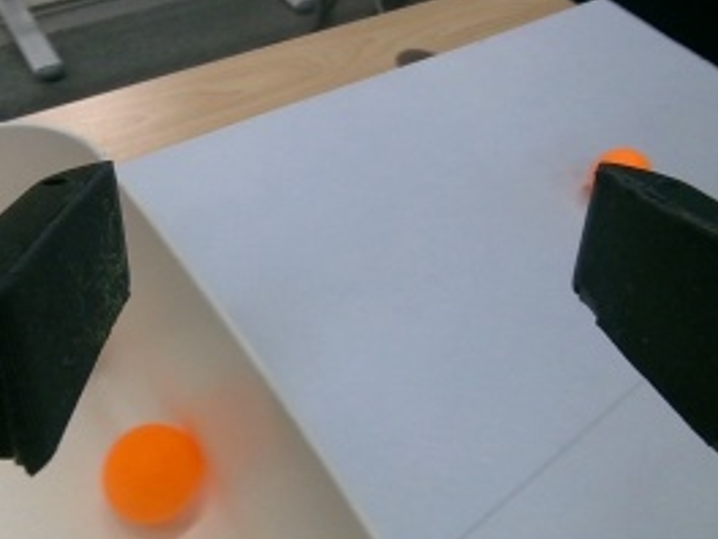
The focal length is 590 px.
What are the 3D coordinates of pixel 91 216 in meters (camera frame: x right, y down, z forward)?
(-0.041, -0.008, 0.087)

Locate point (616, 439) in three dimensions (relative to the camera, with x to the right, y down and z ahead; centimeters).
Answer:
(13.6, 9.1, 32.8)

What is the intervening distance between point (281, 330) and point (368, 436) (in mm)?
74

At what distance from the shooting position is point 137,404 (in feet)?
0.903

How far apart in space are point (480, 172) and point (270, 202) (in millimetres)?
160

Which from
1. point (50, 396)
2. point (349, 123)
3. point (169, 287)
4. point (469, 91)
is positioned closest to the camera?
point (50, 396)

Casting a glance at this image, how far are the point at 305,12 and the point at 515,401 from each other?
5.713ft

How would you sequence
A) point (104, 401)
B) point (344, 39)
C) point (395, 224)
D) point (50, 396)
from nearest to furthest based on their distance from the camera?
point (50, 396), point (104, 401), point (395, 224), point (344, 39)

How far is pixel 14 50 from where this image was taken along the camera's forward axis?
1.470 metres

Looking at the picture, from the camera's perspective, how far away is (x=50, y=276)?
0.075 meters

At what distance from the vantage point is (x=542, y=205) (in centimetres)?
43.1

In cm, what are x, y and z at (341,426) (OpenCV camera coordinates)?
(-1.0, 7.9, 30.2)

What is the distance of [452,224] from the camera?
0.403m

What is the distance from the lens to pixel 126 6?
66.26 inches

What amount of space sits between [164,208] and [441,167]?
200mm

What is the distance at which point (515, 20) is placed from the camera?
0.637m

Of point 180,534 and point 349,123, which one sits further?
point 349,123

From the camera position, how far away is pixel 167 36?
1.626m

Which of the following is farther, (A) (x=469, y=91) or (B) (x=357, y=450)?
(A) (x=469, y=91)

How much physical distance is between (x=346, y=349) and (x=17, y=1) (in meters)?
1.696

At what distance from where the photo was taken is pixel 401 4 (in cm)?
166.2

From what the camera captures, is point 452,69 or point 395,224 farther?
point 452,69
